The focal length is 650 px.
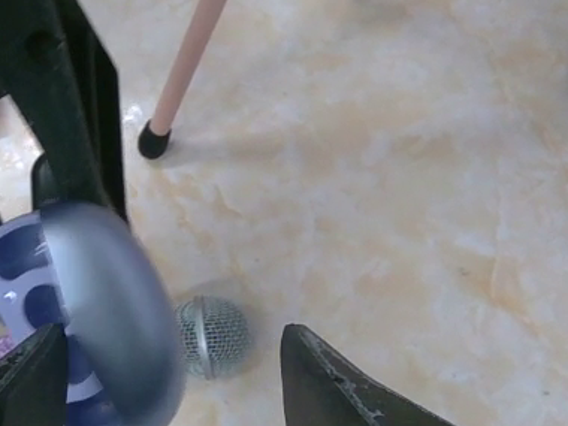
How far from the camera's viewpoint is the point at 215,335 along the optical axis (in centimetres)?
36.3

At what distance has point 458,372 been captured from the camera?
1.353ft

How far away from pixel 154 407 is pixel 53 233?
4.6 cm

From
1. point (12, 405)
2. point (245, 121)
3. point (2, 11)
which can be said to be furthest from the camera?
point (245, 121)

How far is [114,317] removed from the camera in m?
0.139

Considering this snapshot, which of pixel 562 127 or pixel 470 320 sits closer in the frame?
pixel 470 320

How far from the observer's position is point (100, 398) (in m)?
0.155

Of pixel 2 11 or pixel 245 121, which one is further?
pixel 245 121

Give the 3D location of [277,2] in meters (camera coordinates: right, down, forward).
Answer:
(-0.006, -0.148, 0.468)

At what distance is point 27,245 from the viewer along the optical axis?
6.27 inches

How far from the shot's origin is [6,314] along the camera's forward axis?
0.156 meters

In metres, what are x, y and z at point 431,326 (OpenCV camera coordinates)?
(0.091, 0.072, 0.418)

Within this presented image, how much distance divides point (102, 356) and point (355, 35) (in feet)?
1.213

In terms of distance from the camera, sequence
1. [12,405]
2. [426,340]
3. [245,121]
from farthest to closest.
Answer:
[245,121]
[426,340]
[12,405]

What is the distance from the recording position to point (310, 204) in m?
0.434

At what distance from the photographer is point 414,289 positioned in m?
0.423

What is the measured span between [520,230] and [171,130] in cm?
23.3

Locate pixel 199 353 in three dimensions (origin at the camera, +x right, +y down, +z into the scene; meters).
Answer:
(-0.048, 0.080, 0.361)

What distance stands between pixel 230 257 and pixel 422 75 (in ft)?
0.588

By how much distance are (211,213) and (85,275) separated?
292 mm

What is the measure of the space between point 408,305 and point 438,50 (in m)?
0.176

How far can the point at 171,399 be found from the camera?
145 millimetres

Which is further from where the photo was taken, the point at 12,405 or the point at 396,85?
the point at 396,85
